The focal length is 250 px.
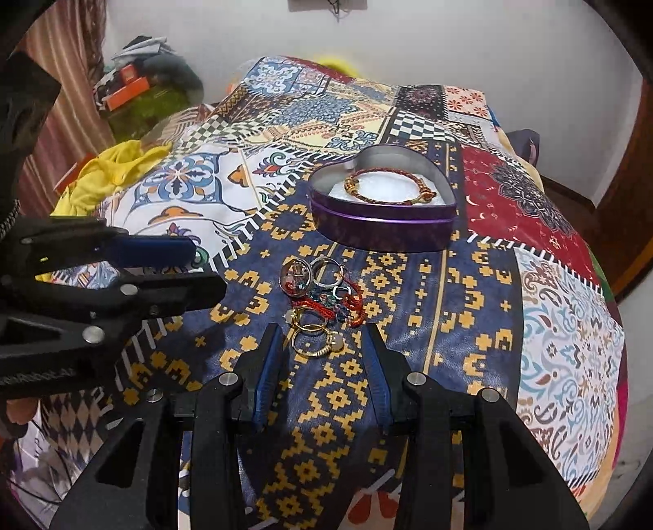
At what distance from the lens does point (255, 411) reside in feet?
0.223

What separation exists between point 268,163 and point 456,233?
0.633 ft

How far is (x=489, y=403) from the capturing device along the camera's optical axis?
0.193 feet

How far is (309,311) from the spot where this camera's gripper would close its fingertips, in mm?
16

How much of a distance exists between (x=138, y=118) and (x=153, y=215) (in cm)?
157.0

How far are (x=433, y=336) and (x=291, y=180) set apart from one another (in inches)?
6.91

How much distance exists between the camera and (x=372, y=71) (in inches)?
40.36

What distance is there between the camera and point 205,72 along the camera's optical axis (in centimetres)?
116.2

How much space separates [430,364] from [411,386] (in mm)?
42

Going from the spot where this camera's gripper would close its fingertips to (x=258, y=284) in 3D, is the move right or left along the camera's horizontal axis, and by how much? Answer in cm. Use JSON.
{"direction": "left", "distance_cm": 3.7}

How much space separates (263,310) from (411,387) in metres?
0.090

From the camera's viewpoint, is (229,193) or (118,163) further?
(118,163)

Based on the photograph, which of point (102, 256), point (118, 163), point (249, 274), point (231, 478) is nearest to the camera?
point (231, 478)

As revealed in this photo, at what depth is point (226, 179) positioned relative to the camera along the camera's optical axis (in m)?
0.224

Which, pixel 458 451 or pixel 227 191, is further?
pixel 227 191

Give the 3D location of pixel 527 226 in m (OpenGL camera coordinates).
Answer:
(0.172, 0.035, -0.152)

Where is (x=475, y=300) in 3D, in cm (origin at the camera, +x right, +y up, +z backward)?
(8.7, -1.7, -11.9)

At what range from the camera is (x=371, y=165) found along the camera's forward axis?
7.56 inches

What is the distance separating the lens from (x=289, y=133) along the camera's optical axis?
0.275 metres

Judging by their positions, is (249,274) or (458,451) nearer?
(458,451)

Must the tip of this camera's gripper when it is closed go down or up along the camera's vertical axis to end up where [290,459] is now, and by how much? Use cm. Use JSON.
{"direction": "down", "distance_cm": 4.0}

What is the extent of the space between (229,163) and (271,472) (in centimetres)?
27.1

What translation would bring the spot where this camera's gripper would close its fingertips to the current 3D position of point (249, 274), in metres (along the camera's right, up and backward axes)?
(-0.045, 0.033, -0.025)

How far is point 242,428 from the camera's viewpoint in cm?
6.4

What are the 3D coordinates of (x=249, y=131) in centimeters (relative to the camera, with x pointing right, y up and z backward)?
(-9.7, 19.7, -31.0)

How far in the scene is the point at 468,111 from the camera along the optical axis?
47.7cm

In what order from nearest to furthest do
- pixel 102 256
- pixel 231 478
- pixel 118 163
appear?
1. pixel 231 478
2. pixel 102 256
3. pixel 118 163
